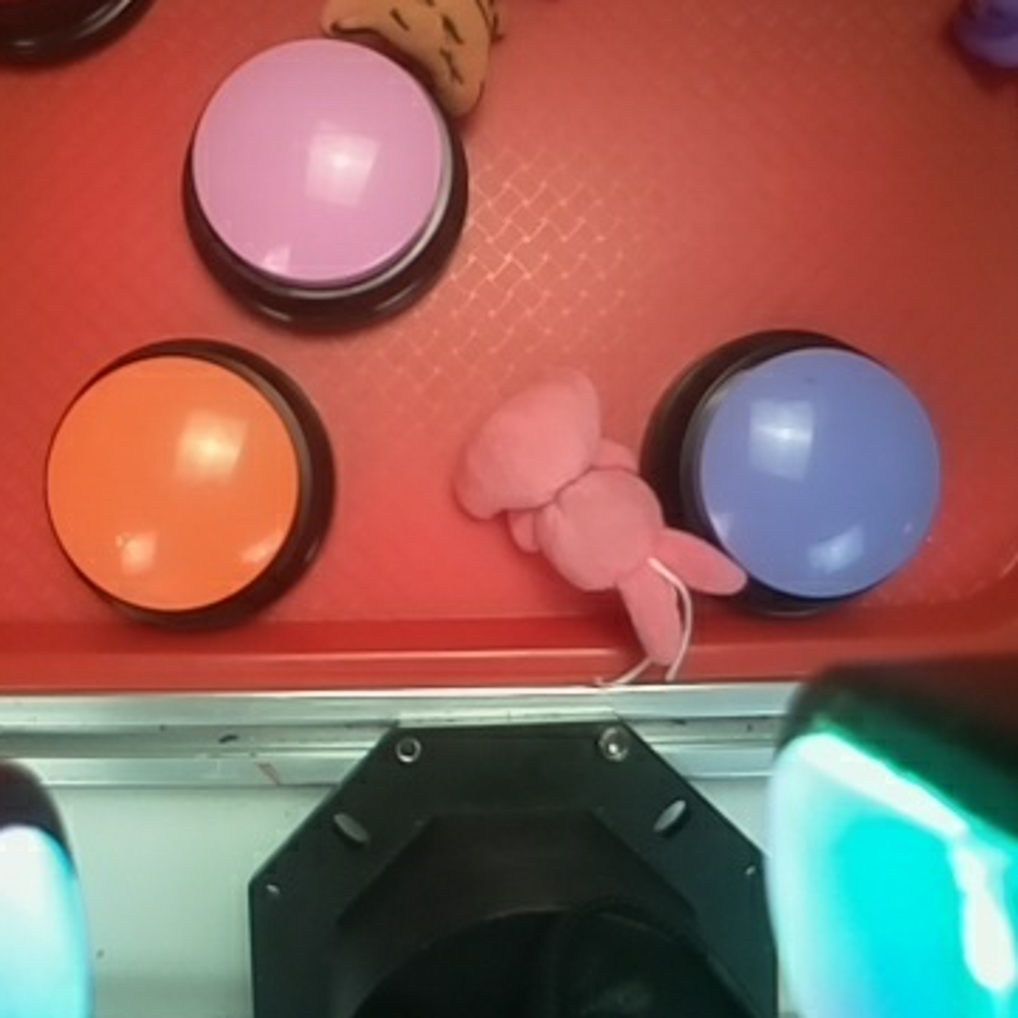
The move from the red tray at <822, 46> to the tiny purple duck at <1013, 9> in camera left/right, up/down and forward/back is 5 centimeters right, 0 centimeters up and 2 centimeters back.
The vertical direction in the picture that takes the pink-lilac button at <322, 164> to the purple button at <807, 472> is down.
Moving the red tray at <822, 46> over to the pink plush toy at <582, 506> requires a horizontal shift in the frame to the left.
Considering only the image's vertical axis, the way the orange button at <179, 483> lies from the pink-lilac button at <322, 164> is down.
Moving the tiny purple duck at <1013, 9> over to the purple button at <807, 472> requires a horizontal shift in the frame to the left.
